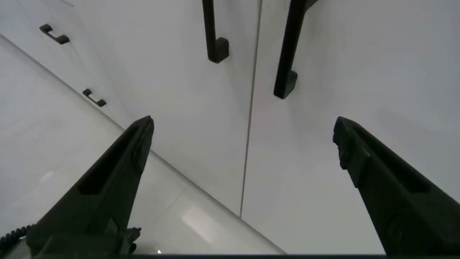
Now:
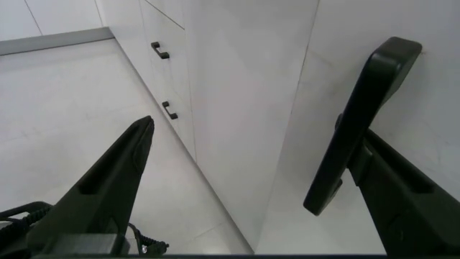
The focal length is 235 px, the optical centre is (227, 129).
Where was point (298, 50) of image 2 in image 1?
[198, 16]
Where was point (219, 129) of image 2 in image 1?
[152, 105]
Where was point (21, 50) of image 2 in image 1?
out of view
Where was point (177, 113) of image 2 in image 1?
[103, 99]
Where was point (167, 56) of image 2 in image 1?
[67, 40]
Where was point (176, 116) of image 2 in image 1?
[104, 103]
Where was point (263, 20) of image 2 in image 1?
out of view
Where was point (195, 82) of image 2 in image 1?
[109, 63]
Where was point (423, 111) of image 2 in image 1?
[308, 56]
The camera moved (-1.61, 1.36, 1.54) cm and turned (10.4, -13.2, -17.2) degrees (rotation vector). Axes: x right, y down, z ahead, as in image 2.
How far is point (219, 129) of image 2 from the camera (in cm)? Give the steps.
Match in image 1: (152, 105)
Lens distortion: small
Without the rotation = (152, 105) rotated by (-10.4, 13.2, 17.2) degrees = (212, 135)
Parallax in x = 212 − 219 = -7 px, too small to triangulate
Depth ≈ 49.3 cm
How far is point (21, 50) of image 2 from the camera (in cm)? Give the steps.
Match in image 1: out of view, so can't triangulate
Depth ≈ 168.7 cm
